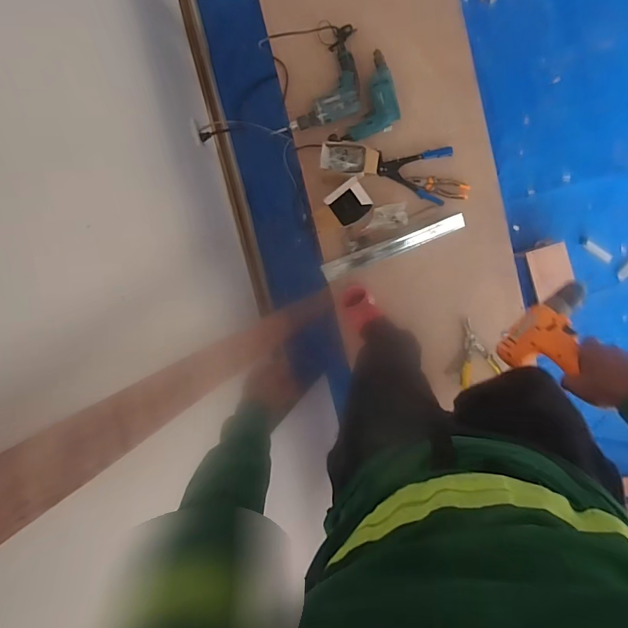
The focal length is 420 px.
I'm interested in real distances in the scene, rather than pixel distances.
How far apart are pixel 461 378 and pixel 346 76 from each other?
1003 millimetres

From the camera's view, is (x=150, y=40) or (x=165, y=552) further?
(x=150, y=40)

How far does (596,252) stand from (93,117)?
2.048 metres

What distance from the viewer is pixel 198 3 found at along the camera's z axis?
5.822 feet

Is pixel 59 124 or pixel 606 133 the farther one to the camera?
pixel 606 133

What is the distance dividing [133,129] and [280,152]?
63.7 cm

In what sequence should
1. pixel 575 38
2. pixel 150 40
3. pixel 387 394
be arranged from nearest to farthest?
pixel 387 394 < pixel 150 40 < pixel 575 38

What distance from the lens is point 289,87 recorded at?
1227 millimetres

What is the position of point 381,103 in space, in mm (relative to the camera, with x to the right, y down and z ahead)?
(202, -630, 1191)

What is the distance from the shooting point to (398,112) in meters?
1.188

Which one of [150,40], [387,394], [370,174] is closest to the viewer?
[387,394]

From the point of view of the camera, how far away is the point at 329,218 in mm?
1283

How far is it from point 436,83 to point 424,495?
123.7 cm

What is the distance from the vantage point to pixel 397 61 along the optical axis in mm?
1200

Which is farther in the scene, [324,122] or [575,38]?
[575,38]

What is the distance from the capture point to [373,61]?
1199 millimetres

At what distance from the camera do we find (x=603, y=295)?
71.34 inches

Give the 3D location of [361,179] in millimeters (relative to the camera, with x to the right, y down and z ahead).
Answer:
(144, -411, 1229)

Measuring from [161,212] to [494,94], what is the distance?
152.1 cm

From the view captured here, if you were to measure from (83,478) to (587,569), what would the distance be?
651 mm

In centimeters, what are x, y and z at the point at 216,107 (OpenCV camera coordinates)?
(-43.3, -92.7, 182.5)

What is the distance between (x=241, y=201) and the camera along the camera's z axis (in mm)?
1912

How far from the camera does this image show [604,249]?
1.778 meters
